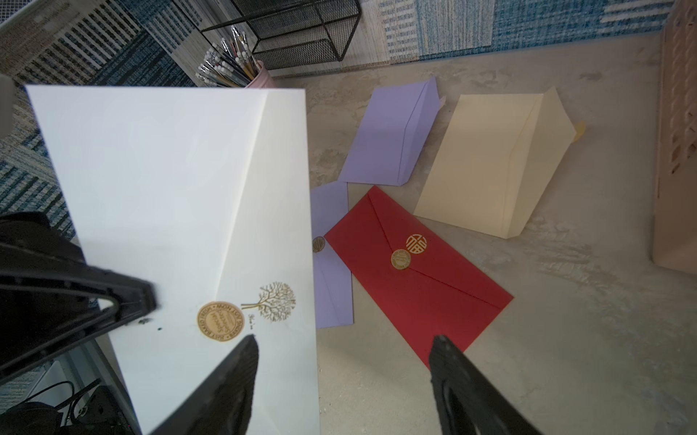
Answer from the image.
Is the gap between the fingertips and the gold seal at x=221, y=319 smaller than 190 millimeters? -> yes
Distance from the end of the fingers to the cream envelope at x=509, y=135, please. -> 372 millimeters
Say how far the tool tip is from the red envelope at x=436, y=298. -> 215 millimeters
